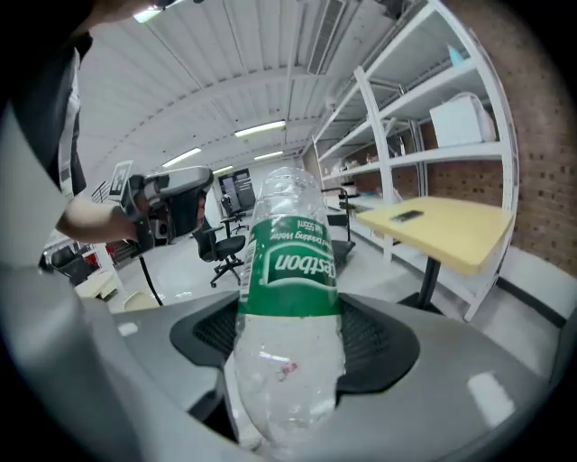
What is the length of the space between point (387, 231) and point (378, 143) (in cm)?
104.9

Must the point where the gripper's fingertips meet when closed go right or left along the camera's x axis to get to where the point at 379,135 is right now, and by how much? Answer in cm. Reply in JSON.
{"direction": "right", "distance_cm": 78.7}

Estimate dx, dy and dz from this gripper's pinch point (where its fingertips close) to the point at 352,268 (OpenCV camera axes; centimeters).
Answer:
(64.0, 37.7, 125.7)

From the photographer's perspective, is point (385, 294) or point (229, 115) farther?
point (229, 115)

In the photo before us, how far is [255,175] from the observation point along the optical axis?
5448mm

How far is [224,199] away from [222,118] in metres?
2.345

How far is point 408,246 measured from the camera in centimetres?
111.7

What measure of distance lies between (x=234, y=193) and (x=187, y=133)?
325.0 centimetres

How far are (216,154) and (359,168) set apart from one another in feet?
16.235

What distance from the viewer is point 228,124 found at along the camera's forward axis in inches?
103.45

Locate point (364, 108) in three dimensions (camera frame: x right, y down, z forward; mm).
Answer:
(983, -1637, 1381)

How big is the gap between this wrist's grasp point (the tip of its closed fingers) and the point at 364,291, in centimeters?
121.4

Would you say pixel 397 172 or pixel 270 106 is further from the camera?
pixel 270 106

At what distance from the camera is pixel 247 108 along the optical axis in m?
2.268

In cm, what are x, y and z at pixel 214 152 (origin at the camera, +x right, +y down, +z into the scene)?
(-272.1, -260.5, 399.4)

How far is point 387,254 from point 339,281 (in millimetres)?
608

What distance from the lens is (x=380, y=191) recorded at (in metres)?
1.840

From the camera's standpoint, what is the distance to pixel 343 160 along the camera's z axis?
2.438 m

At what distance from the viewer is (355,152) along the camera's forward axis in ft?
7.600

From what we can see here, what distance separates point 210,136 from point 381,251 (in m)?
4.460

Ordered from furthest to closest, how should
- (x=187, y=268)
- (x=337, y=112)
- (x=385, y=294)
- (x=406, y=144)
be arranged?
(x=187, y=268) → (x=337, y=112) → (x=406, y=144) → (x=385, y=294)

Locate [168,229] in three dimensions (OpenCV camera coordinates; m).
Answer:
(-0.208, 0.002, 0.181)

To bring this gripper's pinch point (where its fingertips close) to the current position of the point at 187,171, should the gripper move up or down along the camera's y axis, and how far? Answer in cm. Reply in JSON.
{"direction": "up", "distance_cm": 13.7}

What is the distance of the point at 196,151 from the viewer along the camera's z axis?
8.450 feet

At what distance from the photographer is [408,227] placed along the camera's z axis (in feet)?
1.316

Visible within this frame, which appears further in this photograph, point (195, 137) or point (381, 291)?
point (195, 137)

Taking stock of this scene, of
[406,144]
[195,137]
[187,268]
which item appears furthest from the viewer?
[195,137]
